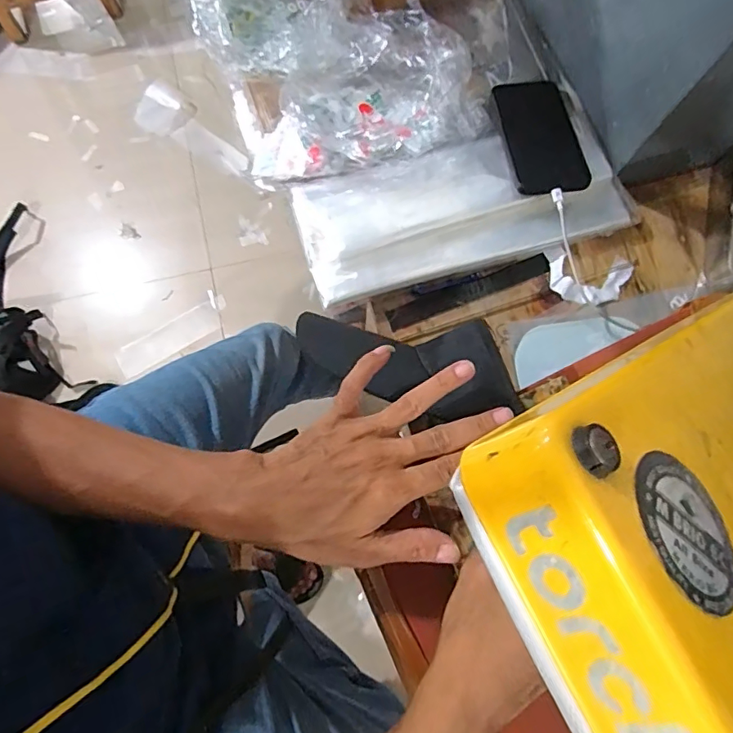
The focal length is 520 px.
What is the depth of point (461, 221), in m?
0.556
